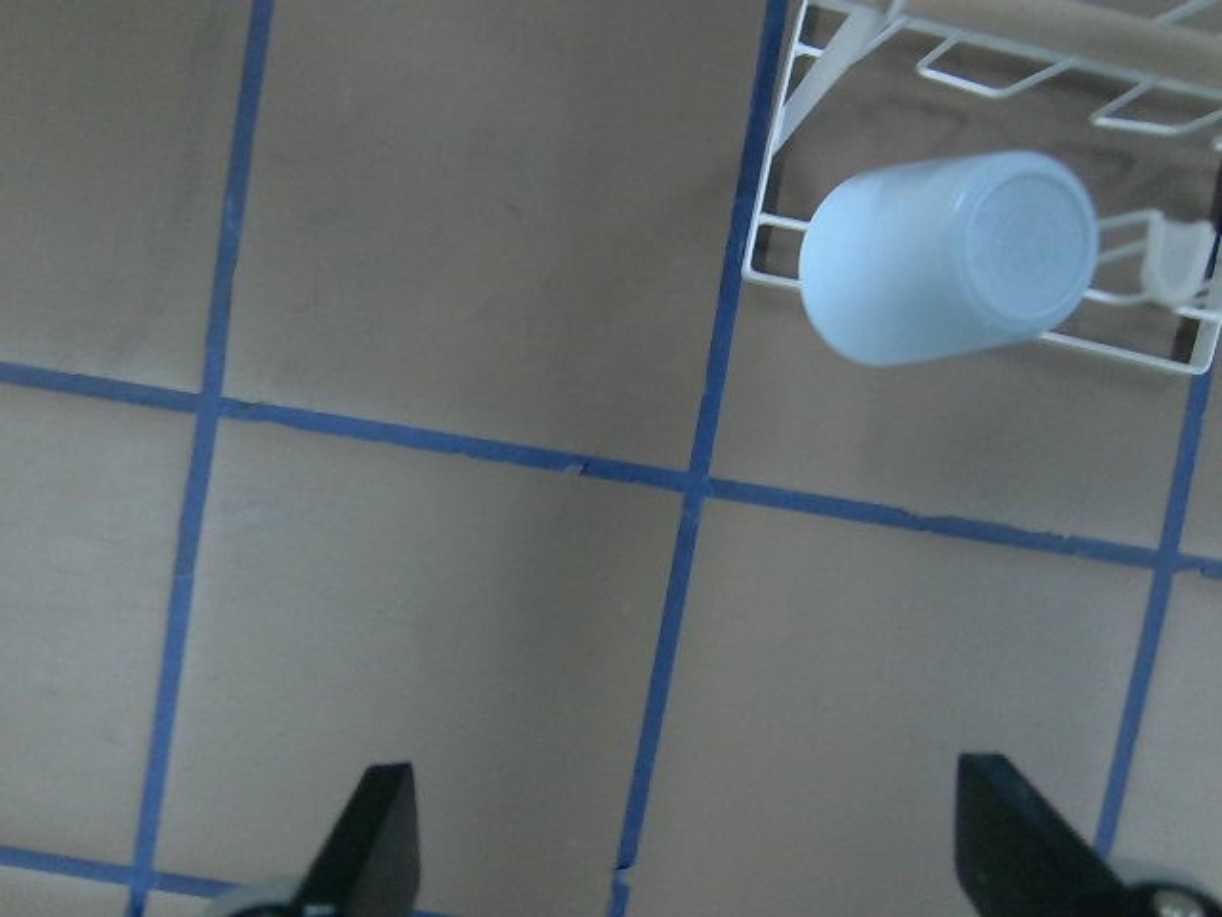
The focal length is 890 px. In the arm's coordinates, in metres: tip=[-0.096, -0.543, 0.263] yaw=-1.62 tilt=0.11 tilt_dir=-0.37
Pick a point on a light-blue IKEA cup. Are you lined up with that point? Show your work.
Light-blue IKEA cup: at (930, 258)
Spot straight below the gripper: (622, 571)
Gap right in the image ≈ 0.092 m
Gap up in the image ≈ 0.117 m
Image right, in the arm's axes = (cos(yaw), sin(yaw)) = (cos(-1.62), sin(-1.62)) = (-0.049, -0.999)
Image up, in the arm's axes = (-sin(yaw), cos(yaw)) = (0.999, -0.049)
Move = gap right · image right + gap up · image up = 0.092 · (-0.049, -0.999) + 0.117 · (0.999, -0.049) = (0.112, -0.098) m
Goal = tip + move = (-0.096, -0.543) + (0.112, -0.098) = (0.016, -0.641) m
Length of the move = √(0.112² + (-0.098)²) = 0.149 m
Lined up (within 0.02 m)? 0.149 ≥ 0.02, so no
